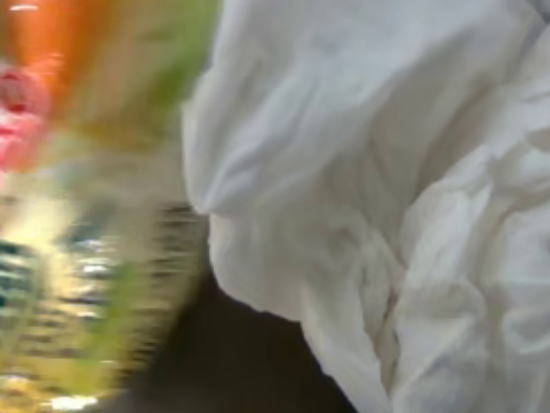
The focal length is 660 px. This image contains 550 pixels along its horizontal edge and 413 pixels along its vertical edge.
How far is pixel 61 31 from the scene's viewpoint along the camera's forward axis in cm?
9.4

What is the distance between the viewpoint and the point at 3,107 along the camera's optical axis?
0.096m

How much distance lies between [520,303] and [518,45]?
3.5 cm

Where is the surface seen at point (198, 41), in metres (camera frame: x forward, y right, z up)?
(0.093, -0.010, 0.023)

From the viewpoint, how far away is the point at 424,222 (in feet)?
0.284

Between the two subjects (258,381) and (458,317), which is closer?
(458,317)

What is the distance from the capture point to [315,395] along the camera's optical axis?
10.7 cm

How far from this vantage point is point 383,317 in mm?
87

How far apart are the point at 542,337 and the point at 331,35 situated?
0.162ft

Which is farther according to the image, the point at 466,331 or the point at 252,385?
the point at 252,385

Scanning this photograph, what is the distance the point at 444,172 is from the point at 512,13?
24mm

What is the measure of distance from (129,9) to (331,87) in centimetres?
3.0

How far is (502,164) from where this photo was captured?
0.084 m

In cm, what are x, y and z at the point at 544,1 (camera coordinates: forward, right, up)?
(8.5, 3.7, 2.9)

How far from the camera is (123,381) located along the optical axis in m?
0.107

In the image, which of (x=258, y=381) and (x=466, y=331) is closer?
(x=466, y=331)

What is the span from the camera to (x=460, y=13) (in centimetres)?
8.4

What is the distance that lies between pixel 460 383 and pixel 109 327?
51 millimetres

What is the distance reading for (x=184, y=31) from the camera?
0.306 ft

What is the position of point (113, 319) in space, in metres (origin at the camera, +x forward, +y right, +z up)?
(0.101, -0.023, -0.016)
